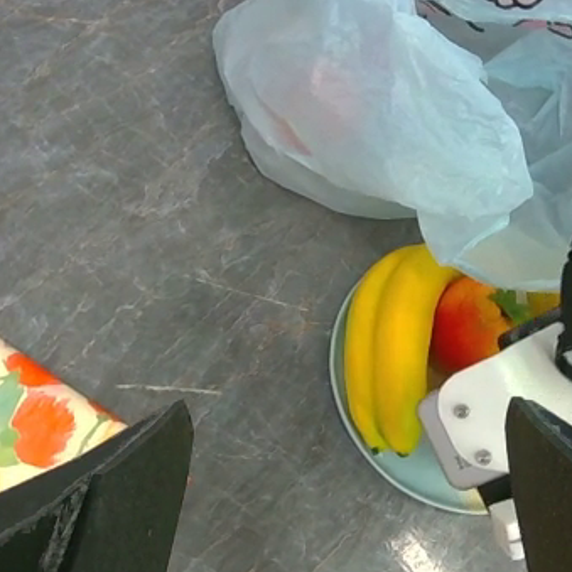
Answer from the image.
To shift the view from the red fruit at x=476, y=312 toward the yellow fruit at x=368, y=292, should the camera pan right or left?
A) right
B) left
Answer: B)
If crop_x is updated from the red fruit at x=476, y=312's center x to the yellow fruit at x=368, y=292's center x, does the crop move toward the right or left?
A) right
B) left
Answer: B)
